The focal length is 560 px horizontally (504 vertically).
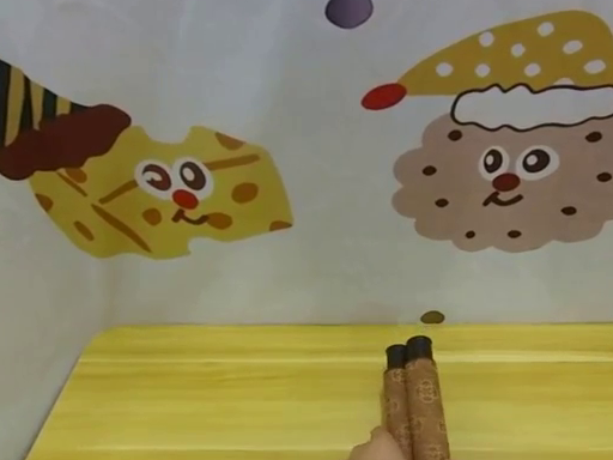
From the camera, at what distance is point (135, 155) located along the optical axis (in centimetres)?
60.1

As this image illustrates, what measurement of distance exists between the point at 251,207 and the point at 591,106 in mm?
365

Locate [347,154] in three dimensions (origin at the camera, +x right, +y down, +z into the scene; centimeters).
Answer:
(4.1, -8.3, 56.4)

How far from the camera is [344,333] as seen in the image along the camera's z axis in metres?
0.80

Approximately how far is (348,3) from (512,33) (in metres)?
0.14

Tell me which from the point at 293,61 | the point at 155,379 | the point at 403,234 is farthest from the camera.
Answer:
the point at 155,379

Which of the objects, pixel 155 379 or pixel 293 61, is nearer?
pixel 293 61

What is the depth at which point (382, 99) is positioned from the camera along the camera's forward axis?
519 mm

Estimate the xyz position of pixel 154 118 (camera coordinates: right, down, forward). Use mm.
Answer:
(-140, -114, 566)

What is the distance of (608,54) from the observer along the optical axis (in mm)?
468

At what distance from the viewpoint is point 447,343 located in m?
0.76

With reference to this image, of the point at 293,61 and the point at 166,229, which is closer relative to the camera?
the point at 293,61

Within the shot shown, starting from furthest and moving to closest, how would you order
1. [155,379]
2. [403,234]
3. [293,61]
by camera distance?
[155,379] → [403,234] → [293,61]

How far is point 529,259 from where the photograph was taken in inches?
26.04

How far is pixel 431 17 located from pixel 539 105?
14.0cm

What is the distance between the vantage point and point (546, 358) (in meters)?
0.70

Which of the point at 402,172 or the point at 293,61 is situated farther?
the point at 402,172

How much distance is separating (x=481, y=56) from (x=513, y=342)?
1.472 ft

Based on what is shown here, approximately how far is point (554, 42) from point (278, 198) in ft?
1.04

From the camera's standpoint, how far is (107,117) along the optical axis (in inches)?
22.24

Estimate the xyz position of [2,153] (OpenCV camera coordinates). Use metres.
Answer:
(-0.289, -0.080, 0.600)

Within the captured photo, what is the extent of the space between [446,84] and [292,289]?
36.7 centimetres

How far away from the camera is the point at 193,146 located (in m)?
0.59
